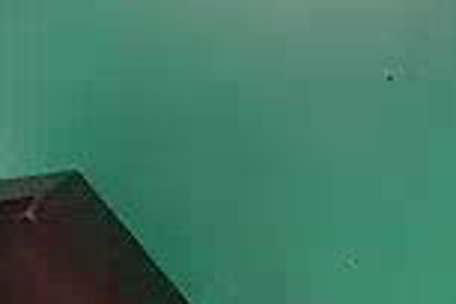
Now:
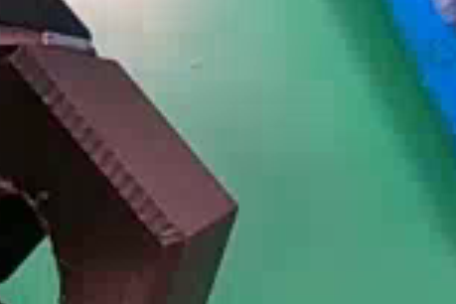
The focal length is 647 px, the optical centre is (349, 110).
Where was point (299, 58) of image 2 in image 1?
out of view
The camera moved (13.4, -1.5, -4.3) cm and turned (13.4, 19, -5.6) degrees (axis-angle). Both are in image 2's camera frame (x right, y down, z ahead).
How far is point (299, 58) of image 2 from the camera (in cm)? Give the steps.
In image 1: out of view, so can't triangulate
Depth ≈ 34.6 cm
